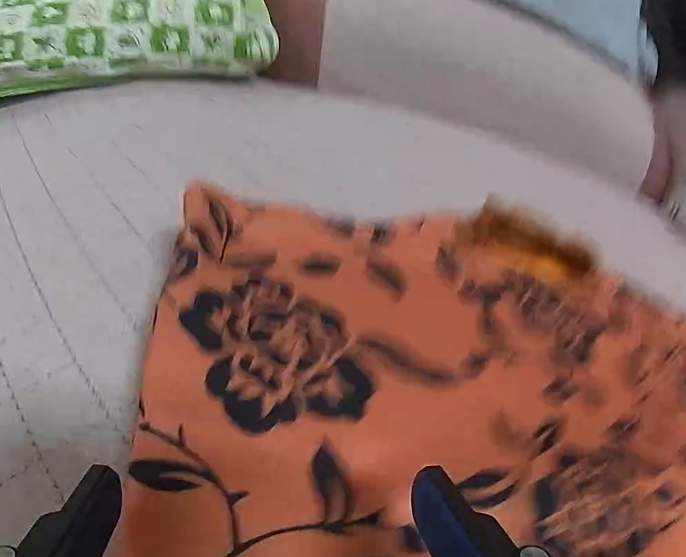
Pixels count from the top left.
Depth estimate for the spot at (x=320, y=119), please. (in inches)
Roughly 17.6 inches.
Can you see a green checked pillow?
Yes.
